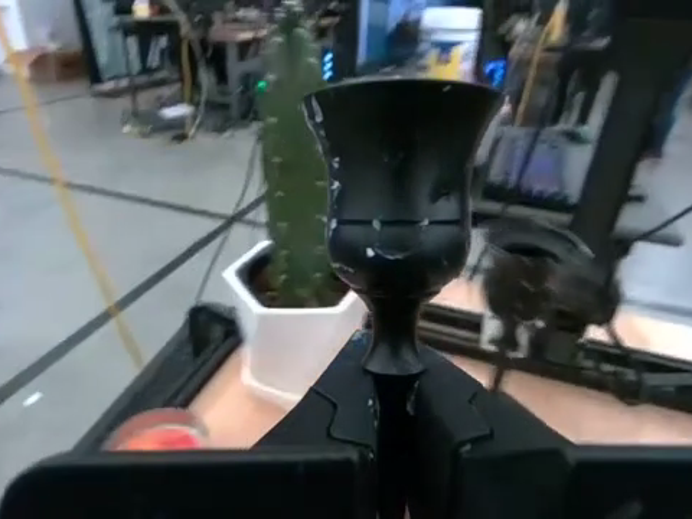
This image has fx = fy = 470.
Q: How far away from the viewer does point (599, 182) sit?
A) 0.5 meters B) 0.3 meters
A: A)
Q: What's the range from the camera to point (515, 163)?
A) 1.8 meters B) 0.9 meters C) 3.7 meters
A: B)
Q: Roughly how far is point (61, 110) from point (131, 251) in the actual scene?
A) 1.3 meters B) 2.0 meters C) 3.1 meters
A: C)
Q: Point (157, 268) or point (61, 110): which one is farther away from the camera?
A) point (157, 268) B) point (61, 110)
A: B)
